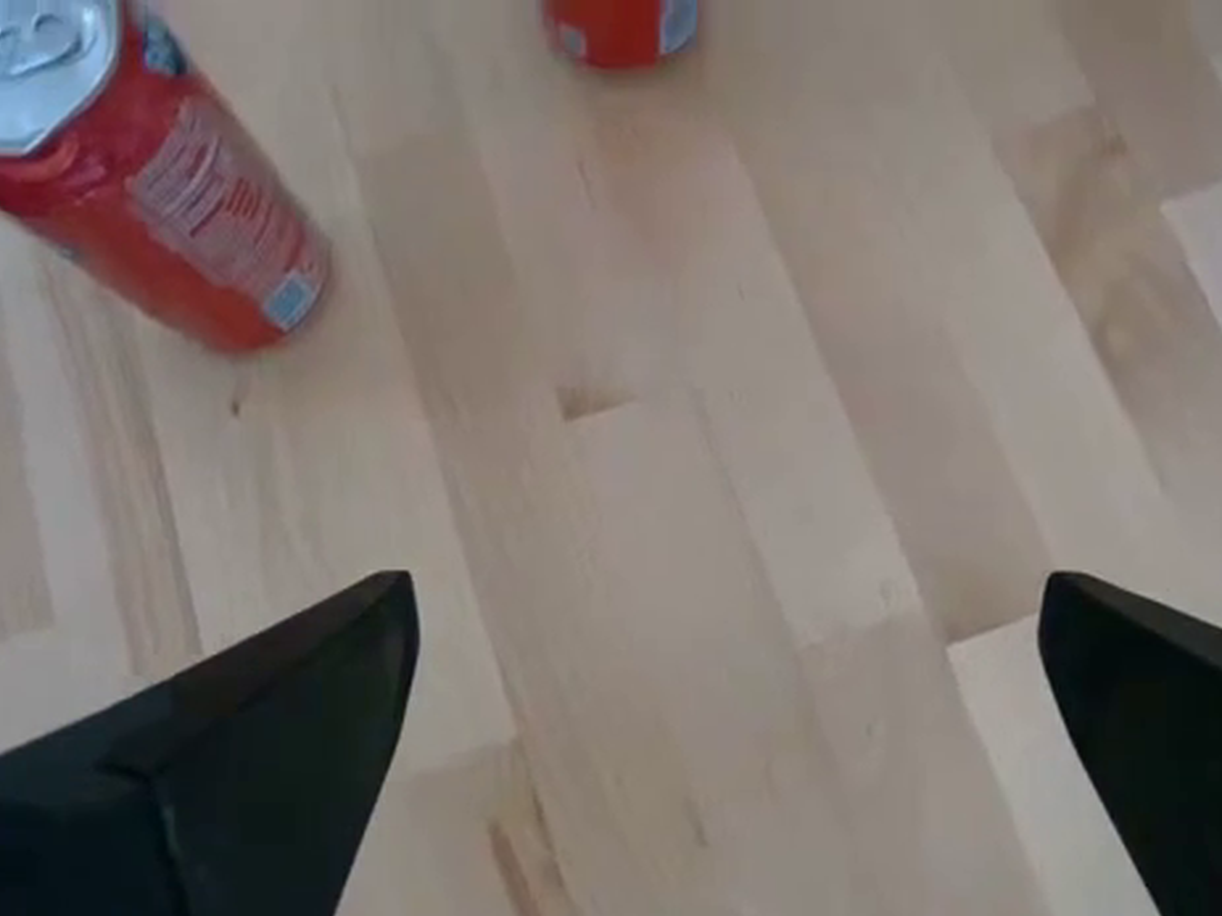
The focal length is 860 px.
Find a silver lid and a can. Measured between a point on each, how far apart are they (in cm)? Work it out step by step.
Silver lid: pixel (1, 62), depth ≈ 20.2 cm
Can: pixel (75, 122), depth ≈ 20.2 cm
Gap in the image plane ≈ 2.3 cm
Depth gap = 20.2 - 20.2 = 0.0 cm
Total distance = √(gap in the image plane² + depth gap²) = √(2.3² + 0.0²) = 2.3 cm
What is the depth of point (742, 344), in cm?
31.1
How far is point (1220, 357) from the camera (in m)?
0.306
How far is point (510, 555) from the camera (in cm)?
29.5
